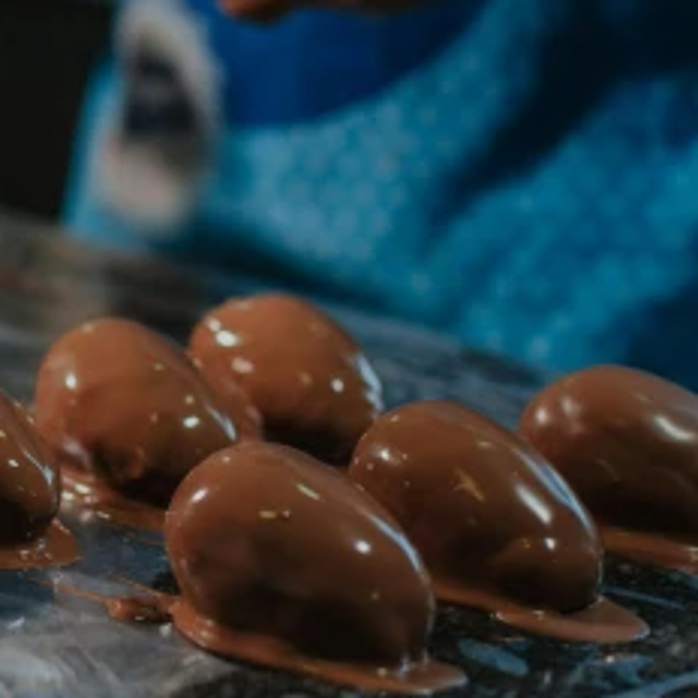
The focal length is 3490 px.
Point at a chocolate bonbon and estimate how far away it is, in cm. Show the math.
Pixel: (491, 521)
Edge pixels: (380, 419), (627, 642)
Size in the image = √((627 - 380)² + (642 - 419)²) = 333 px
Real size ≈ 7.1 cm
Depth = focal length · real size / size in the image = 3490 · 7.1 / 333 = 74.4 cm
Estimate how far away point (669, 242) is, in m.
1.012
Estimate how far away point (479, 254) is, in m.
1.053
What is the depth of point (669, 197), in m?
1.013
